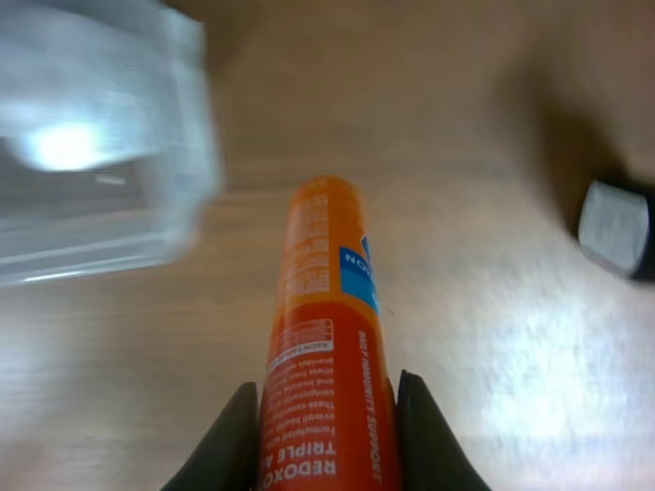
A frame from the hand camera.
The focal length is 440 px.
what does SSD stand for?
Solid-state drive
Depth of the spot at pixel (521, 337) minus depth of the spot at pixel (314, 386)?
0.227 meters
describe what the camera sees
An orange Redoxon tube sits at the gripper's dark fingers above a brown wooden surface, with a blurry clear plastic container at the upper left and a black and pale grey object at the right.
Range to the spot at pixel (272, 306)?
0.304 meters
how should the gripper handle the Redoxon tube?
Grip it gently around the middle so it doesn't get crushed or slip.
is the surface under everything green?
No, it's brown.
